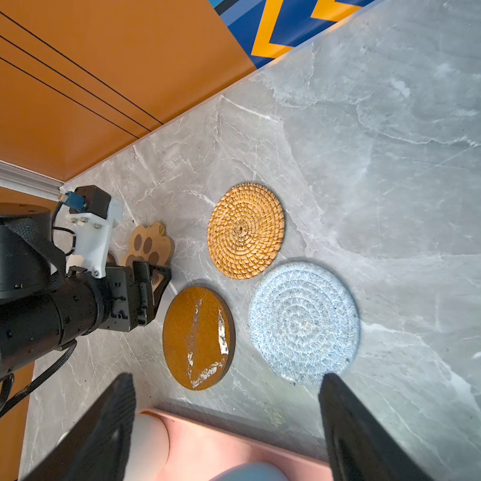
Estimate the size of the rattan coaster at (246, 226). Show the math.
True span ≈ 10.6 cm
Edge pixels: (227, 276), (263, 187)
Span in the image = √((263 - 227)² + (276 - 187)²) = 96 px
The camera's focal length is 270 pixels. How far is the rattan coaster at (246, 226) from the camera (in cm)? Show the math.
Depth = focal length · true span / span in the image = 270 · 10.6 / 96 = 29.8 cm
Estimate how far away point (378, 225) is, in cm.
23.6
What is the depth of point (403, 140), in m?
0.24
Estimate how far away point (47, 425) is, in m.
0.50
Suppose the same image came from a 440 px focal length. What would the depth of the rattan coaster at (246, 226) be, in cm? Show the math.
Depth = focal length · true span / span in the image = 440 · 10.6 / 96 = 48.6 cm
